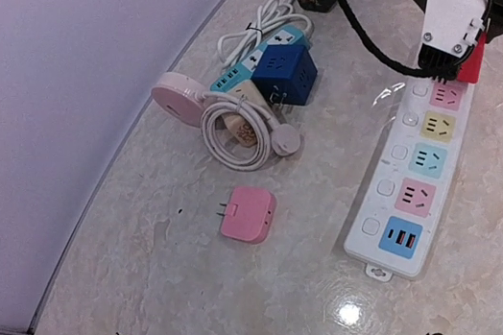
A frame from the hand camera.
Not the length, the width: how wide is the dark blue cube @ (285, 72)? (Unit: centimetres) 8
How far does the dark blue cube @ (285, 72) lie from the point of view of this shot? (Unit: centimetres) 40
